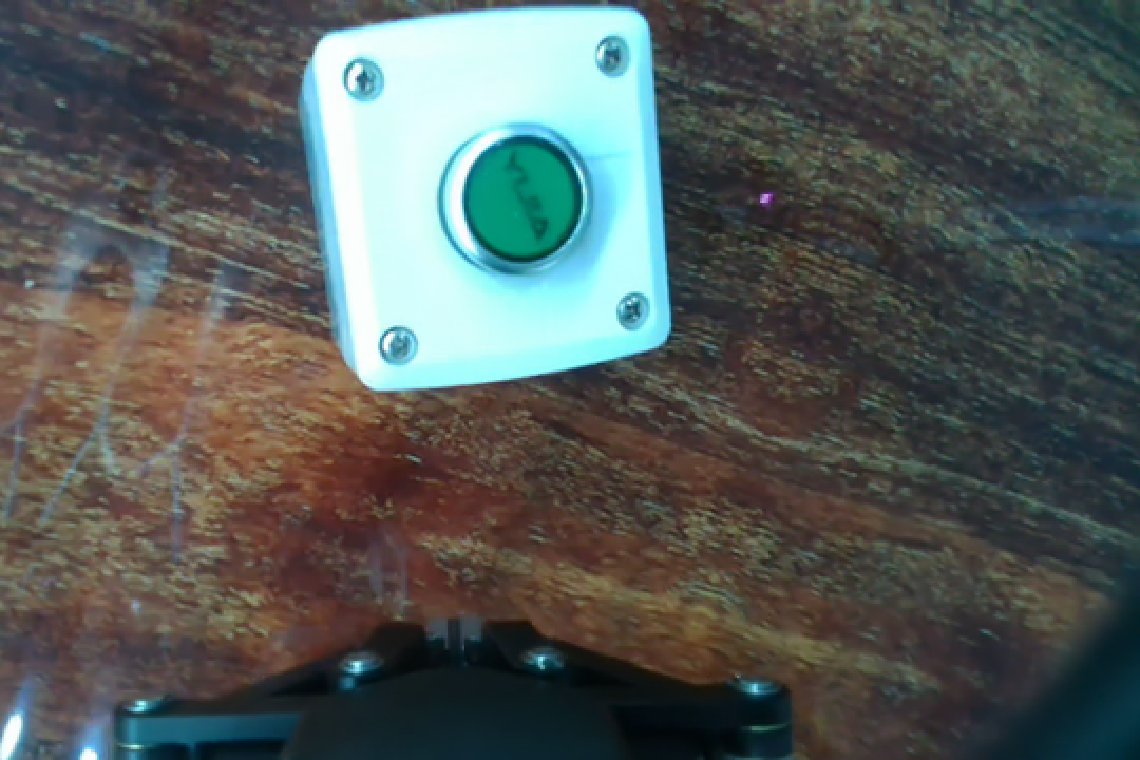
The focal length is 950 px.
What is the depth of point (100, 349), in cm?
25.2
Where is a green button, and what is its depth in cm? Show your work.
Position in the image: (522, 186)
Opposite edges: (479, 156), (564, 241)
Apparent span = sqrt((564 - 479)**2 + (241 - 156)**2) = 120 px
Actual span ~ 2.3 cm
Distance from the camera = focal length * actual span / apparent span = 950 * 2.3 / 120 = 18.2 cm
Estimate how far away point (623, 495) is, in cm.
29.1
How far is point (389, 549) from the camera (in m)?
0.28
